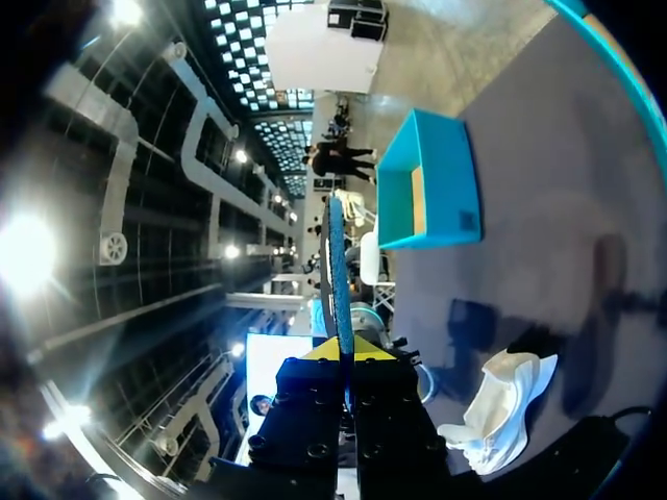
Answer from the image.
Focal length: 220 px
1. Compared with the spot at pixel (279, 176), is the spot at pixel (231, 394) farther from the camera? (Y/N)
N
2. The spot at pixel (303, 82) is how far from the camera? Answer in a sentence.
It's 4.36m away.
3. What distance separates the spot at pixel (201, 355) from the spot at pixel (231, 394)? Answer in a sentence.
They're about 1.75m apart.
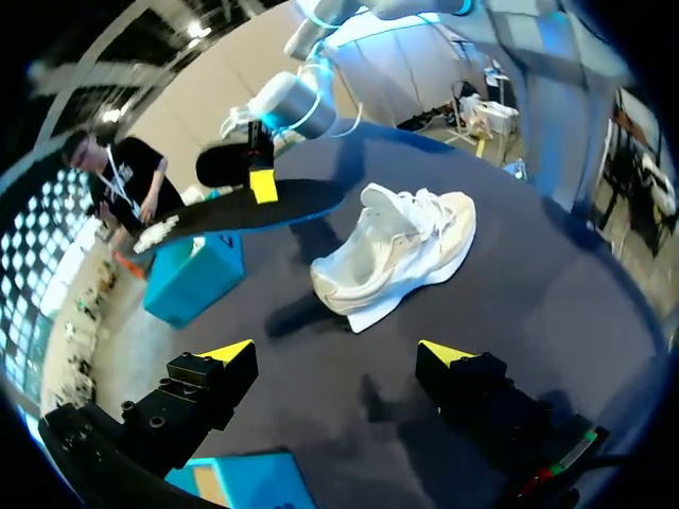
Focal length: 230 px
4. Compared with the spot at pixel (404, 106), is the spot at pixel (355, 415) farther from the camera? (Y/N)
N
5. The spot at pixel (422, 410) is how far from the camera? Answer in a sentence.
It's 0.22m away.
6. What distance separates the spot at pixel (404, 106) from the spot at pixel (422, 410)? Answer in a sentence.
They're about 2.69m apart.
